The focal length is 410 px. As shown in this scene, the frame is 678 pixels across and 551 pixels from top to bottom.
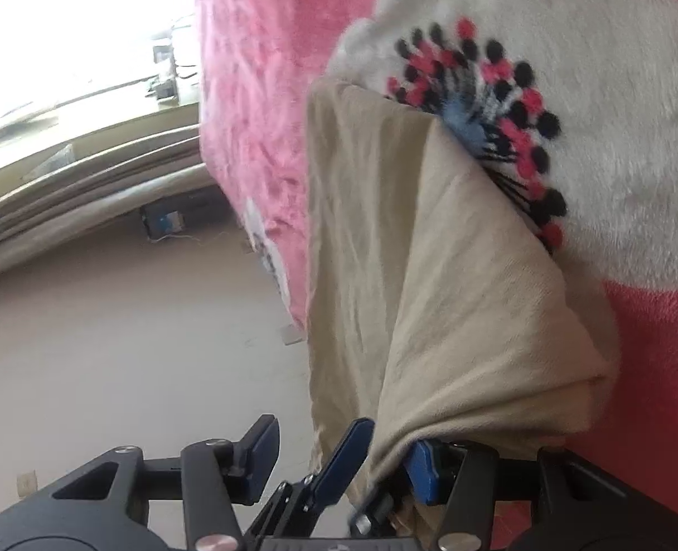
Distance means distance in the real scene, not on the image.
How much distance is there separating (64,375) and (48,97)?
1901 millimetres

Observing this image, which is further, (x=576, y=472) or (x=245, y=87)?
(x=245, y=87)

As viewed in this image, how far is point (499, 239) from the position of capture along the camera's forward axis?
0.354 ft

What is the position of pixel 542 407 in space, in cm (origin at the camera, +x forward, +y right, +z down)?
(8.8, 5.0, 3.1)

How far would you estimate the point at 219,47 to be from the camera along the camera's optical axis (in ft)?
1.924

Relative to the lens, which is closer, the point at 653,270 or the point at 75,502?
the point at 75,502

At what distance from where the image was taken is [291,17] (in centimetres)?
29.7

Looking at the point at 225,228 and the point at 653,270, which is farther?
the point at 225,228

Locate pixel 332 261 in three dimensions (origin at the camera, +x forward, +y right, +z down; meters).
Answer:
(0.295, -0.005, -0.010)

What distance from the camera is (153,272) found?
163.4 cm

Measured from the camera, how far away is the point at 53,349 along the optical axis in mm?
1327

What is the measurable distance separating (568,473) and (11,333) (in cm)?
193.9

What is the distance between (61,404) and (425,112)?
1.517 meters

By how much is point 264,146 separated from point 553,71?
1.333 ft

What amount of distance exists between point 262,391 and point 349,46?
1214mm

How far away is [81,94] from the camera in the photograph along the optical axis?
2107 mm

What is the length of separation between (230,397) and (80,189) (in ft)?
3.724

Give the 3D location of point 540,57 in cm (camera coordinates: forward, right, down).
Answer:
(11.6, 6.8, -7.7)

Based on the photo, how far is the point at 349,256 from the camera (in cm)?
26.3

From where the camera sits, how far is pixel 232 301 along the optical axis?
5.098ft

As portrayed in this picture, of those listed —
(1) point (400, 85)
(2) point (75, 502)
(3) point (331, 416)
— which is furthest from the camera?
(3) point (331, 416)

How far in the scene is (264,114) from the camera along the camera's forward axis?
448 mm

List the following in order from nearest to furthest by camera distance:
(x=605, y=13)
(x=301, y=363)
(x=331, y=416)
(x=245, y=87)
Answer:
(x=605, y=13)
(x=331, y=416)
(x=245, y=87)
(x=301, y=363)
